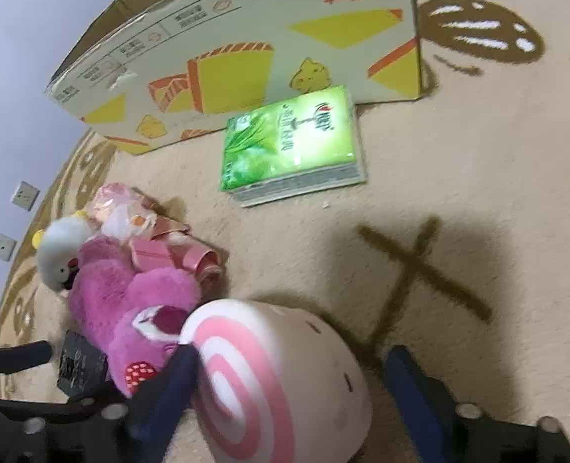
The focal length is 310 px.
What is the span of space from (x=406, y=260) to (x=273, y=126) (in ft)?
0.315

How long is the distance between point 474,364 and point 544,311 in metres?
0.044

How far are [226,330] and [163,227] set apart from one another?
0.098m

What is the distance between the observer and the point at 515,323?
104 mm

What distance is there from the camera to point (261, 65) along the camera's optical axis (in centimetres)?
15.6

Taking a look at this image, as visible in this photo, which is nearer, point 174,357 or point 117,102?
point 174,357

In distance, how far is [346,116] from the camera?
0.472ft

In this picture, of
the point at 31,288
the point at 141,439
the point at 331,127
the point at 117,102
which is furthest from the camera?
the point at 31,288

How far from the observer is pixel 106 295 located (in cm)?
13.1

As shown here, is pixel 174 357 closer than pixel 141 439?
No

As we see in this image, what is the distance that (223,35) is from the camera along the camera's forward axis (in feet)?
0.443

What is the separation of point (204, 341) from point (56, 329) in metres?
0.201

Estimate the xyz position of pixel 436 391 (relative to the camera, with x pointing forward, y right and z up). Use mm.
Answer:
(72, 44, -45)

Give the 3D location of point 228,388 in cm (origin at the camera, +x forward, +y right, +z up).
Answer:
(9.4, -2.0, -5.3)

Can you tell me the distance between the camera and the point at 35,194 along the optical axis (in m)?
0.843

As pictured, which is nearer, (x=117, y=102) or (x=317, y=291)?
(x=317, y=291)

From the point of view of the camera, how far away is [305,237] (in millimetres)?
160

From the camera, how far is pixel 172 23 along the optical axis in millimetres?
124

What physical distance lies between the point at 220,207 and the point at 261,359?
11.8 centimetres

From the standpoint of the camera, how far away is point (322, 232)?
0.158 metres

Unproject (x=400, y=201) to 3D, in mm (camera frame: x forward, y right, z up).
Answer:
(149, 58, 16)

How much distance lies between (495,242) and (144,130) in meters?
0.244

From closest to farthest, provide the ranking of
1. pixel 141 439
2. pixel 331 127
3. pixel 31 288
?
pixel 141 439 < pixel 331 127 < pixel 31 288
